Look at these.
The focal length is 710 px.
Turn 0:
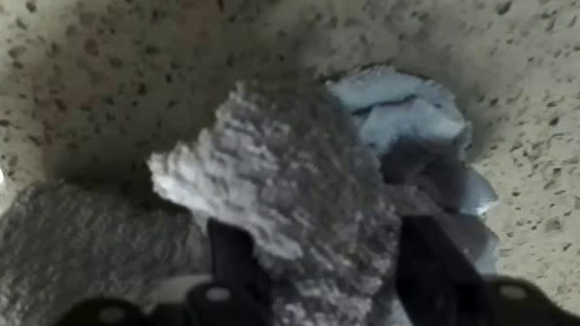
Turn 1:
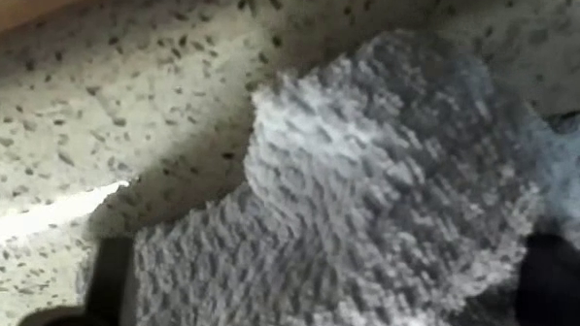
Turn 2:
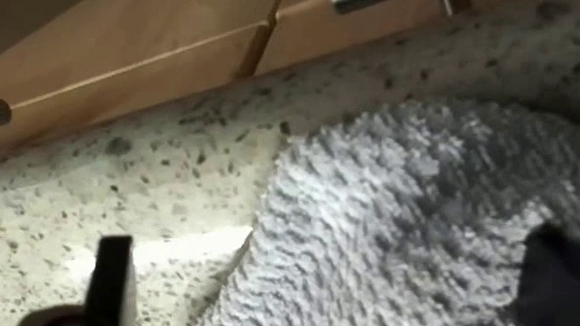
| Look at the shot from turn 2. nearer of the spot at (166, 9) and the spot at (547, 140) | the spot at (547, 140) |
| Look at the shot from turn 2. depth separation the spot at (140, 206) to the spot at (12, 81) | 10.6 in |
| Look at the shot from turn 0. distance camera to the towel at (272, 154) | 6.5 in |
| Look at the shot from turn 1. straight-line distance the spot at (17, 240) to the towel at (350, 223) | 4.2 in |
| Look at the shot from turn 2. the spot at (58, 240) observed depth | 9.3 in |
